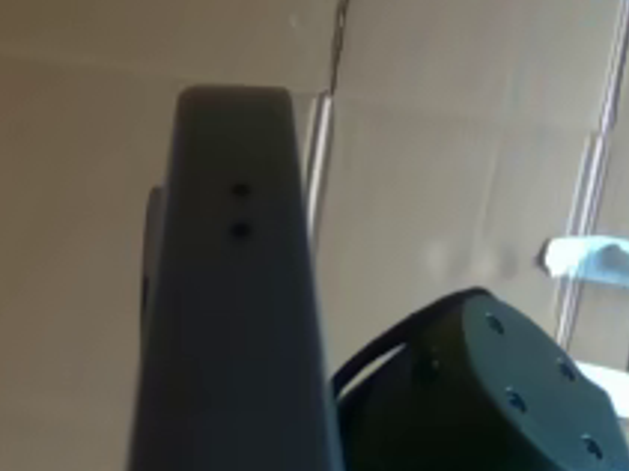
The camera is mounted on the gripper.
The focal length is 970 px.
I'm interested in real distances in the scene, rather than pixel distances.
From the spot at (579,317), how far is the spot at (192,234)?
It's about 107.1 centimeters.

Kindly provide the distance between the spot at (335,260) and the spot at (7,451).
Just about 41.7 centimeters.

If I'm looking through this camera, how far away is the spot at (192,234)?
Estimated at 9.9 centimeters.

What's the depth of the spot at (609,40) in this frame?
I'd estimate 108.9 centimeters.

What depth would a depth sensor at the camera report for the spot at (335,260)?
I'd say 106.4 centimeters.

